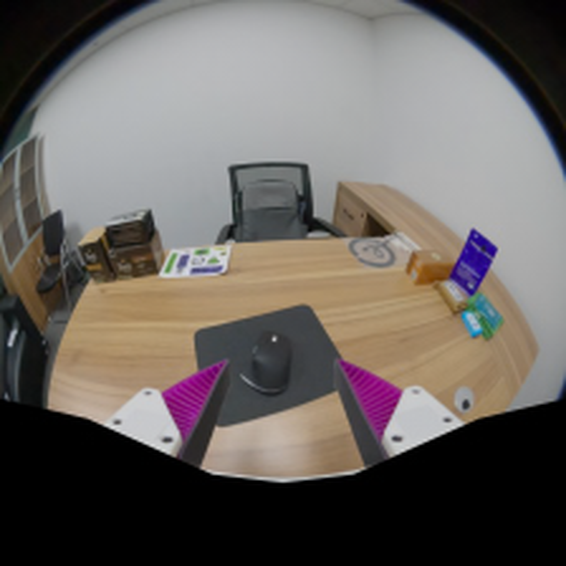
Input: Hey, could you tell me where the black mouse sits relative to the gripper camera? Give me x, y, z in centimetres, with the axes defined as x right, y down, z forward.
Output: [-1.9, 11.9, 34.8]
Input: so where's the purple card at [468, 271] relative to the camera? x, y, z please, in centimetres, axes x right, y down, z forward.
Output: [59.8, -3.4, 52.0]
